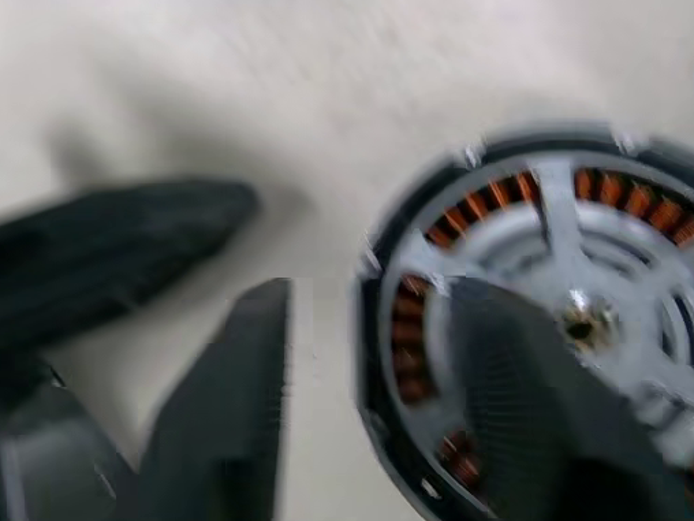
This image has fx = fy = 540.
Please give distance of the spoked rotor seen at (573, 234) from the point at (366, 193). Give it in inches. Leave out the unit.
2.4
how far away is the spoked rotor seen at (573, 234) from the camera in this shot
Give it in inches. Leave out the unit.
4.4
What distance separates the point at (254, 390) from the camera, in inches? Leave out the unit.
2.6
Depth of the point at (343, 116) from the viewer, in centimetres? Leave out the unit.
16.5
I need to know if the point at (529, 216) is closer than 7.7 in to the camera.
yes
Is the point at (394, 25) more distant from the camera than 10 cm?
yes
